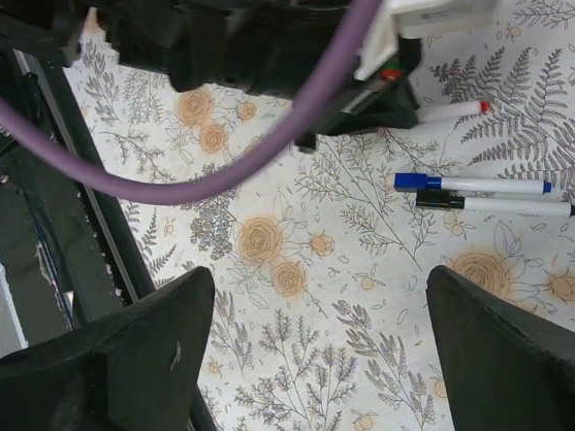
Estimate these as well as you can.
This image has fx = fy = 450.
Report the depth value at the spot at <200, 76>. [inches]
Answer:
8.7 inches
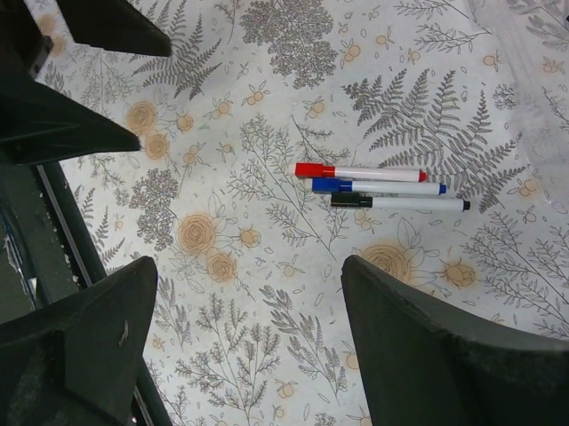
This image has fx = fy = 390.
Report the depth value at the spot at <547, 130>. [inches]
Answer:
12.0 inches
